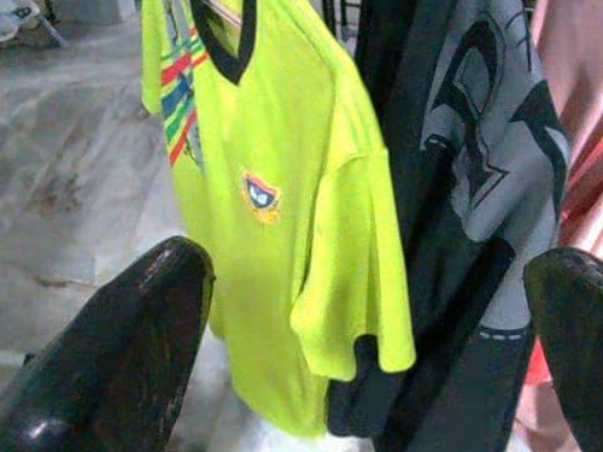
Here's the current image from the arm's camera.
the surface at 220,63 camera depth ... 16.3 inches
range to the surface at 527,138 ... 11.6 inches
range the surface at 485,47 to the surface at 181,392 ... 11.7 inches
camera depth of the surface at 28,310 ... 38.0 inches
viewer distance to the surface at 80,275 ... 40.3 inches
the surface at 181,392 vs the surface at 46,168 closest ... the surface at 181,392
